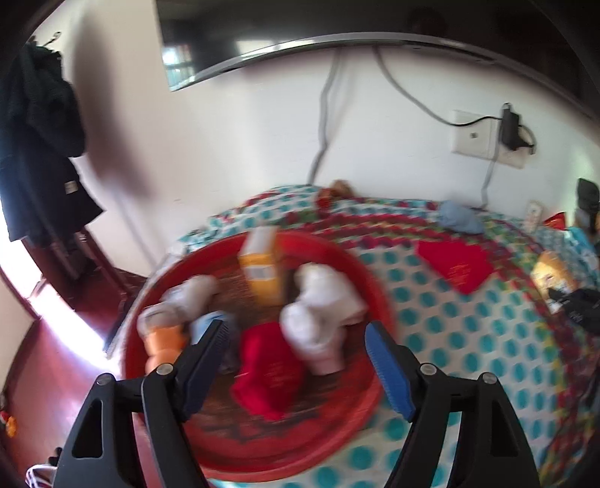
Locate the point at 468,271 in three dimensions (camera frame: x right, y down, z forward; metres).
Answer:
(0.218, 0.016, 0.231)

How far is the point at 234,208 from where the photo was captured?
0.598 metres

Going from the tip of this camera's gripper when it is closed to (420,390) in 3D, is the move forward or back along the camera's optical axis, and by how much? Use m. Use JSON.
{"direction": "back", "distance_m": 0.070}

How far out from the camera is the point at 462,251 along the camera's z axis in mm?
236

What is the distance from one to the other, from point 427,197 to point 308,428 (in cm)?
45.5

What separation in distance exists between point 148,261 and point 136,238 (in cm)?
15.3

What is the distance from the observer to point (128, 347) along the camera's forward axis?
0.219 meters

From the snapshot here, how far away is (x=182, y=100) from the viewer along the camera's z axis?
416 millimetres

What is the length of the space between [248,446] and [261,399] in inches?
2.80

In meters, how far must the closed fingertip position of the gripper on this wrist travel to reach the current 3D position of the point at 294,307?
0.075

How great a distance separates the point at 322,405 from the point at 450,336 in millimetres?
160

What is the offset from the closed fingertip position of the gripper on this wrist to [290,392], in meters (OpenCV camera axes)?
(-0.004, 0.076, 0.038)

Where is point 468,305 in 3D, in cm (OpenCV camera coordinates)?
(22.2, 5.9, 23.1)

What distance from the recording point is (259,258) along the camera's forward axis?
0.771 feet

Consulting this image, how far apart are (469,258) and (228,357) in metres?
0.304

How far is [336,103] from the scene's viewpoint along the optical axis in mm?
350

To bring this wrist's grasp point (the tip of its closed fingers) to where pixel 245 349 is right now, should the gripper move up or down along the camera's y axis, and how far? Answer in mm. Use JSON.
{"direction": "down", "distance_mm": 53}

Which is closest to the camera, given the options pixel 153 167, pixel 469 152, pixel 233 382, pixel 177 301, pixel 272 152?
pixel 233 382

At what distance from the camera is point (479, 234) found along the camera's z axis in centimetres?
31.8

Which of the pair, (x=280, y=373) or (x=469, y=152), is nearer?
(x=280, y=373)

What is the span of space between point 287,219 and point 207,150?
302 millimetres

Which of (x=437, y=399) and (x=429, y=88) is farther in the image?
(x=429, y=88)

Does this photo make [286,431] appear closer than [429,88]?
Yes

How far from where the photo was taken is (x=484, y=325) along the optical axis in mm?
203

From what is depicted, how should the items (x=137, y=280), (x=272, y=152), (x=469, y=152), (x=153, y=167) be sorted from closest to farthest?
(x=469, y=152)
(x=272, y=152)
(x=153, y=167)
(x=137, y=280)

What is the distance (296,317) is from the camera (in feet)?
0.655

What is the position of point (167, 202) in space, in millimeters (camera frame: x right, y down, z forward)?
(-442, -192, 682)
